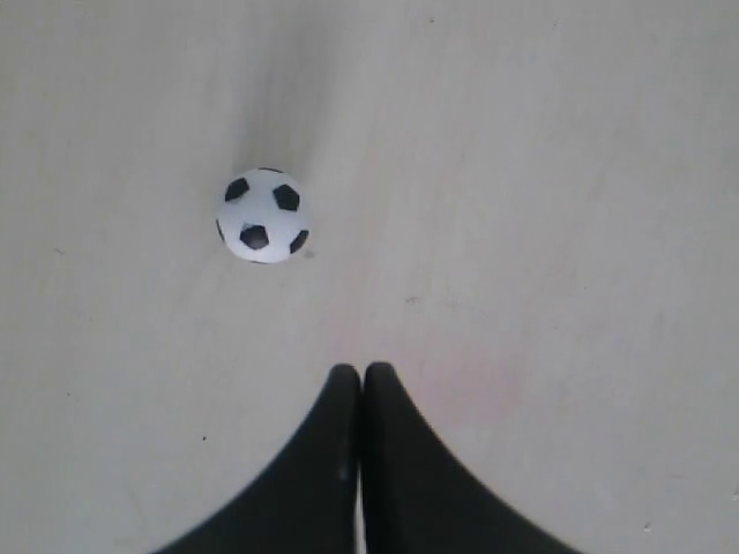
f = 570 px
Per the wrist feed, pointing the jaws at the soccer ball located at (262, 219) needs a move up.
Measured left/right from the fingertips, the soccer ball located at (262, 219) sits 0.03 m to the left.
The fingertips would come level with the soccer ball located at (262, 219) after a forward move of 0.08 m.
